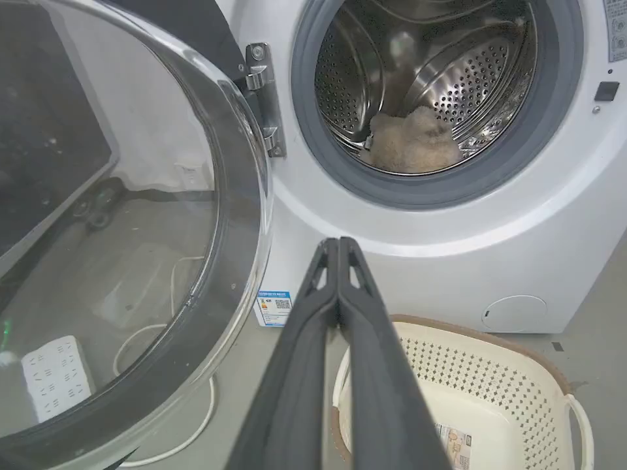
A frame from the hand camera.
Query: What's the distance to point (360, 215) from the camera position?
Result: The camera is 497 millimetres from point (360, 215).
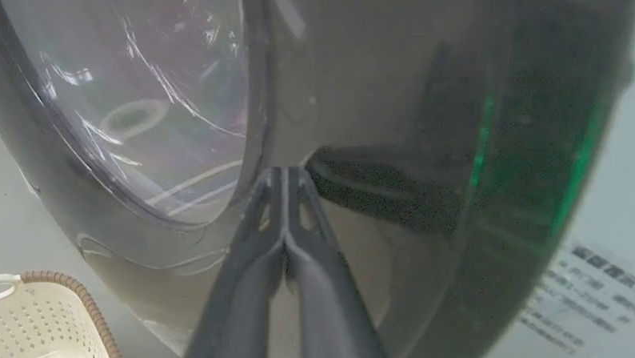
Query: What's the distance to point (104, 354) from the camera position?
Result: The camera is 414 millimetres from point (104, 354).
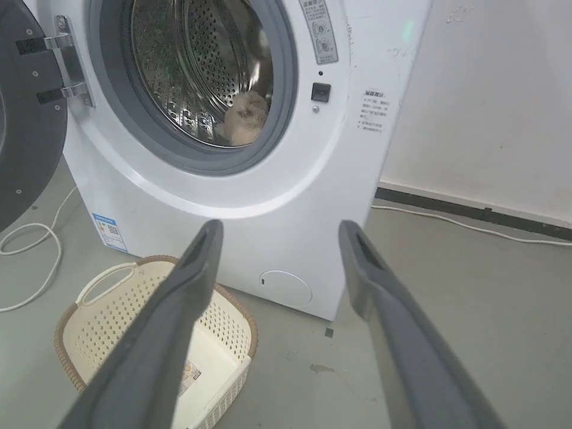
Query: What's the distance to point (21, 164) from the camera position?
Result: The camera is 434 millimetres from point (21, 164).
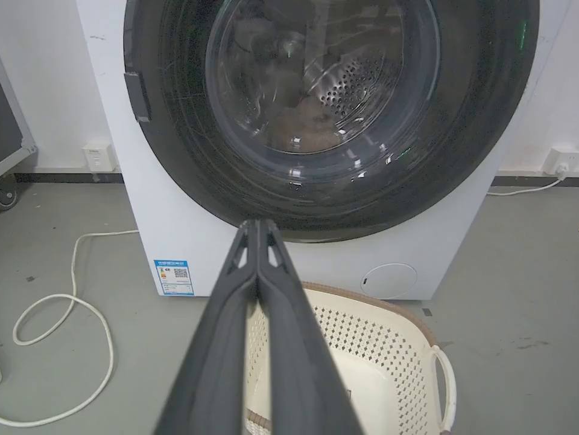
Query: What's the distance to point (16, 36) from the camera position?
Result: The camera is 775 millimetres from point (16, 36).
